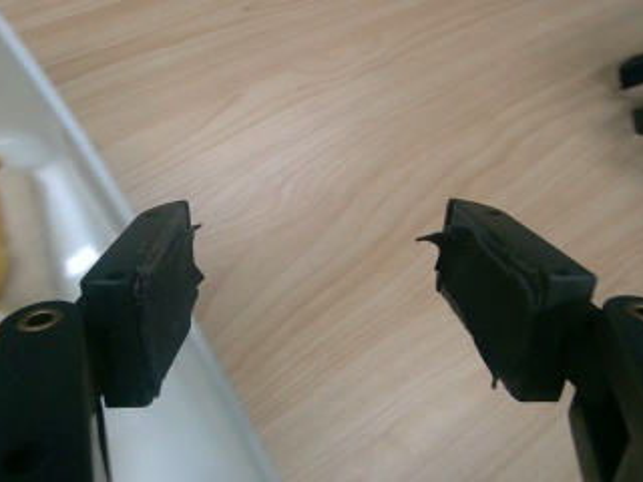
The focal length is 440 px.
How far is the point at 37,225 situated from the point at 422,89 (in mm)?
267

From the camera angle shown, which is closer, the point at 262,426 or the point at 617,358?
the point at 617,358

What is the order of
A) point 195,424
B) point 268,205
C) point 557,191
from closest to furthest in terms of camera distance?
point 195,424 < point 268,205 < point 557,191

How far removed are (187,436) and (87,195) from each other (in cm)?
14.1

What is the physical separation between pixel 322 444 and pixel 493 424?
98mm

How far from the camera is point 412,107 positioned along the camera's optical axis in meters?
0.314

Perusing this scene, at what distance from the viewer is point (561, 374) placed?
79 mm

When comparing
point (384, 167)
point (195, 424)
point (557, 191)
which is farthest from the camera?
point (557, 191)

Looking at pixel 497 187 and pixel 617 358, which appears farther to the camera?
pixel 497 187

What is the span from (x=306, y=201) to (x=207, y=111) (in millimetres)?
86

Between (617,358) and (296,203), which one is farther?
(296,203)

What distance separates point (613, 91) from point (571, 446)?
0.937 ft

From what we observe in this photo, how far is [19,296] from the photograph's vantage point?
0.198m

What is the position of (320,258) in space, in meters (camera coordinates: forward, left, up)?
(0.256, 0.001, -0.010)

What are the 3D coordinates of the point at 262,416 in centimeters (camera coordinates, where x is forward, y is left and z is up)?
(21.8, 3.0, -8.9)

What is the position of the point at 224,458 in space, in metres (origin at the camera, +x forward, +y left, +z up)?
(0.207, 0.047, -0.106)

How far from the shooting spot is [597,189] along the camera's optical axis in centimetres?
32.9

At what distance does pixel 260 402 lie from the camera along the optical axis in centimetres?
22.0

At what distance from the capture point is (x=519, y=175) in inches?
12.42

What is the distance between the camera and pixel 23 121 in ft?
0.772

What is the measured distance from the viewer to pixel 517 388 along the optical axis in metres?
0.081

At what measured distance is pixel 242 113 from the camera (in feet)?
0.909

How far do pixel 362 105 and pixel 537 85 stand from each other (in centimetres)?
15.3
